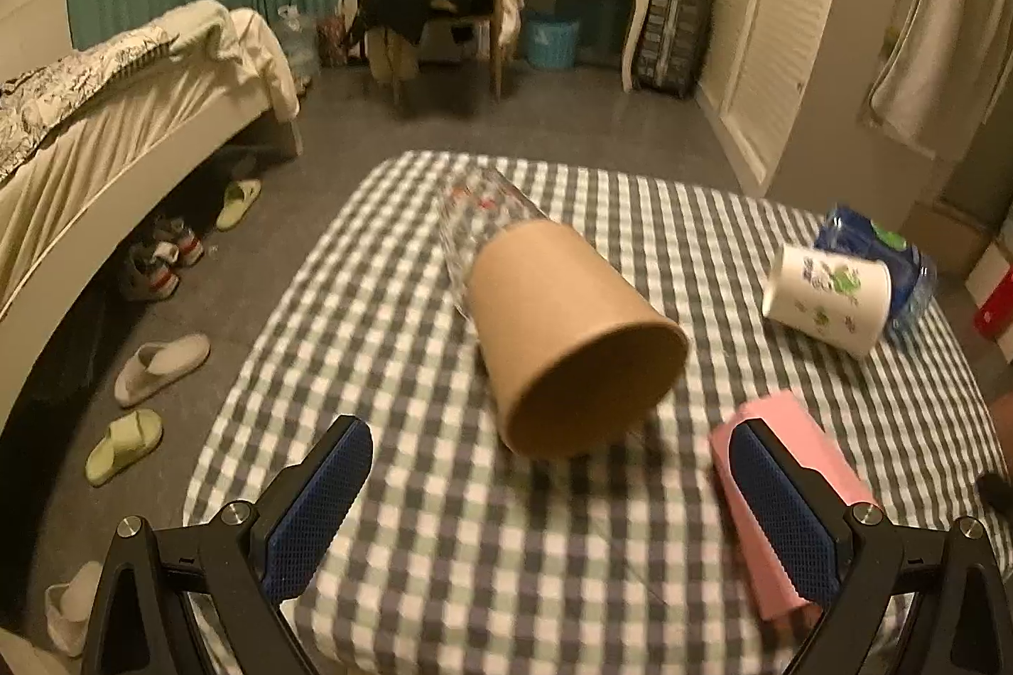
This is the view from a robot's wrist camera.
Need to know how long the brown paper cup seen at (559, 341) is before moving on.
Answer:
11.2 cm.
Tell me which of the brown paper cup seen at (559, 341) and the white cup seen at (832, 295) sits nearer to the lens.
Answer:
The brown paper cup.
I need the width of the brown paper cup seen at (559, 341).
Answer:
7.3 cm.
Compute the norm of the vector from the white cup seen at (832, 295) to the brown paper cup seen at (559, 341).
Answer:
19.8 cm.
